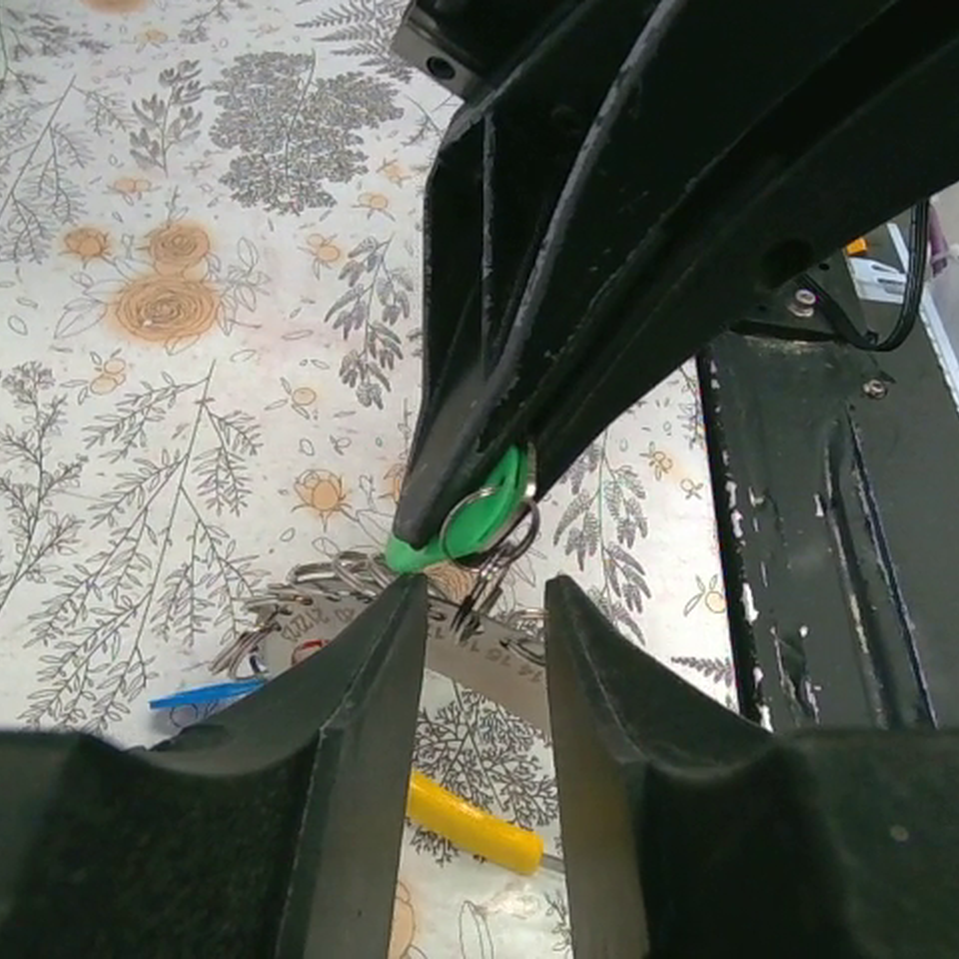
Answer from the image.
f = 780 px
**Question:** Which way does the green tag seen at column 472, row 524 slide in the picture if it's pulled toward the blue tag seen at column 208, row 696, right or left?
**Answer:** left

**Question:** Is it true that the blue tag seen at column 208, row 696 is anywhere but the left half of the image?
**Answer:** no

